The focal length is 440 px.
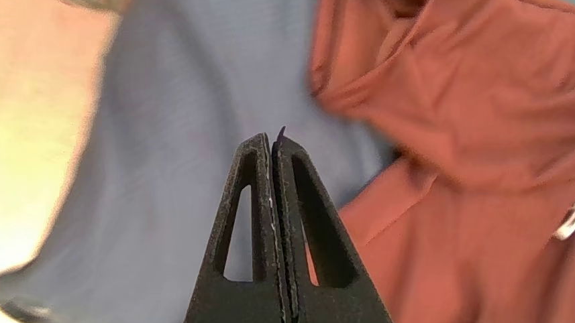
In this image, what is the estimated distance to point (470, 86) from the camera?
49.1 centimetres

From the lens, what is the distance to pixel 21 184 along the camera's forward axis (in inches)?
32.78

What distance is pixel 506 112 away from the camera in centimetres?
49.4

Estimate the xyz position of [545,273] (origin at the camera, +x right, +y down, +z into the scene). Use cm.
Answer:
(25.2, 11.1, 46.8)

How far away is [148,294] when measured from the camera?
36.8 cm

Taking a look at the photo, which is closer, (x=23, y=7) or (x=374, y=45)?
(x=374, y=45)

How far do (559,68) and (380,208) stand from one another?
0.278 m

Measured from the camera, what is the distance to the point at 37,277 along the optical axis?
368 mm

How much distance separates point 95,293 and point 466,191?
37.0 cm

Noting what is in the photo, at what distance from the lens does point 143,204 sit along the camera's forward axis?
0.371m

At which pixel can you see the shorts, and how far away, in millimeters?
(472, 138), 471 millimeters

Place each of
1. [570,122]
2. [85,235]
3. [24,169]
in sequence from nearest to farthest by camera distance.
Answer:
[85,235] → [570,122] → [24,169]

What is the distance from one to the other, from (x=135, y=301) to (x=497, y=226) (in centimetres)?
36.0

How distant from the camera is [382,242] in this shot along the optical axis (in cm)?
41.4

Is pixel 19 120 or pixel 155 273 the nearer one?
pixel 155 273

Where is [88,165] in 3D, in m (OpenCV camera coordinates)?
(-0.181, 0.003, 0.382)

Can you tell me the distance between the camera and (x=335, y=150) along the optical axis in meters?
0.434
